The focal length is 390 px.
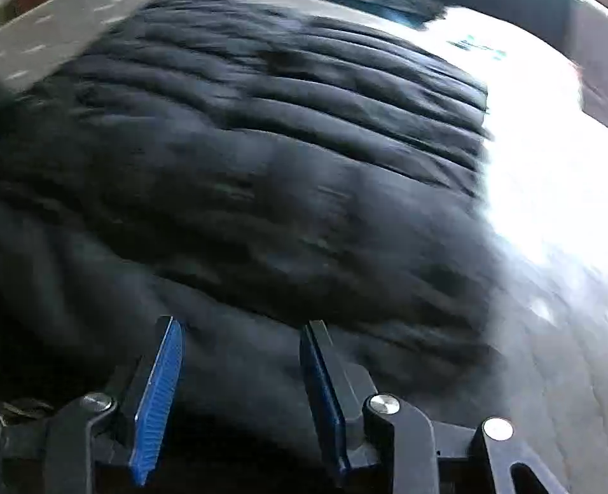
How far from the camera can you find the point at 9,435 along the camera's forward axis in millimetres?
57

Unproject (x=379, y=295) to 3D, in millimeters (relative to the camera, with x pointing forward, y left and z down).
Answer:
(185, -36, 23)

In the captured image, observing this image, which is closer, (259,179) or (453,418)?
(453,418)

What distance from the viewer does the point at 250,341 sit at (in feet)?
0.546

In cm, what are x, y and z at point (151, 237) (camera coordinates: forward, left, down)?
(18.9, 7.7, -0.4)

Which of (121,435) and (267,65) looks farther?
(267,65)

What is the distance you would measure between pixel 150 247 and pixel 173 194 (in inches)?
1.33

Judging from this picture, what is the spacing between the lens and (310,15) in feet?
1.491

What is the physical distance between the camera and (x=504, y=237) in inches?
10.80

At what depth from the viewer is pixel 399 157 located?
0.270 m

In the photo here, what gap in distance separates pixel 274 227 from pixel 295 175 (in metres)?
0.039

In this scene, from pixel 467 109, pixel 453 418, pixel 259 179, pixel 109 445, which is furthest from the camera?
pixel 467 109

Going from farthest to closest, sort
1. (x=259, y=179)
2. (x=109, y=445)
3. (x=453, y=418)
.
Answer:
(x=259, y=179) → (x=453, y=418) → (x=109, y=445)

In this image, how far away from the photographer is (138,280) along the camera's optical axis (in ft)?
0.561

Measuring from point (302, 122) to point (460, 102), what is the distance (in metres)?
0.154

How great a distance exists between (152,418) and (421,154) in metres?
0.257

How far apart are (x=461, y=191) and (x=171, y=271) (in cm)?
19.8

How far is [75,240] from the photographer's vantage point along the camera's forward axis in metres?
0.178

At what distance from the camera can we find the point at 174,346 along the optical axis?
0.104 m

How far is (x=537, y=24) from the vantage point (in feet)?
3.479

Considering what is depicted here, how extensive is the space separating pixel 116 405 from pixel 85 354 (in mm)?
96

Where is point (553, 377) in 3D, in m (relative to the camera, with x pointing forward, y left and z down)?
(0.214, -0.171, 0.088)

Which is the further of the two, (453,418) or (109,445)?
(453,418)
